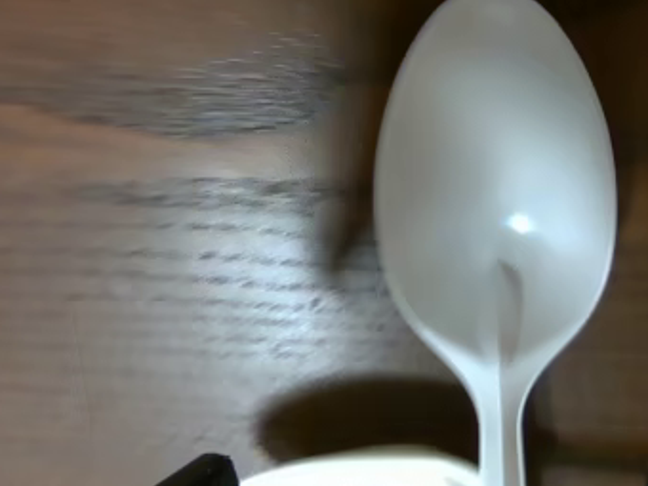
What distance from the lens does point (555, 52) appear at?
0.09 metres

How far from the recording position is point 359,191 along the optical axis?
0.357 feet

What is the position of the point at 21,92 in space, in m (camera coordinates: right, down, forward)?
(-0.050, -0.025, 0.115)

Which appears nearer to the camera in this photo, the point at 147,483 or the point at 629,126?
the point at 629,126

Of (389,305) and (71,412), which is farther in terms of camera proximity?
(71,412)

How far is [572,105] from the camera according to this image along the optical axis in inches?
3.45

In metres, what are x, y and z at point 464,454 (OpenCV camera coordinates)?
(0.031, 0.046, 0.130)

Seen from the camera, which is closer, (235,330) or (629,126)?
(629,126)

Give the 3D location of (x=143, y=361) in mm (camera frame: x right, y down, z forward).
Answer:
(-37, 25, 137)

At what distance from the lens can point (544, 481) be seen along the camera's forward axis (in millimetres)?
130

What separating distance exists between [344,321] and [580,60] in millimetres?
64

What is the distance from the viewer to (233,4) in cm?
10.0

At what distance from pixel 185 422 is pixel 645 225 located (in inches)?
4.14

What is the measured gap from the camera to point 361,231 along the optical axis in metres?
0.11

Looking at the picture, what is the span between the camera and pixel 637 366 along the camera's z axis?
112 mm

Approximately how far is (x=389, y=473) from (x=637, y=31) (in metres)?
0.09

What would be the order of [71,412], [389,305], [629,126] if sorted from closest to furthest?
[629,126] < [389,305] < [71,412]

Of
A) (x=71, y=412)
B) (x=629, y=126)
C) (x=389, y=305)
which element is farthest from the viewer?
(x=71, y=412)

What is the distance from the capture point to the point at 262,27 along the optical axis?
10.0 centimetres

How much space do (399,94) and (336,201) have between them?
0.02 metres

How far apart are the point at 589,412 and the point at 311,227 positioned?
0.07 metres

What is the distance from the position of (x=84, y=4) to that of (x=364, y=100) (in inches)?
1.79

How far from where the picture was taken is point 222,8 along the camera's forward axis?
0.10 metres
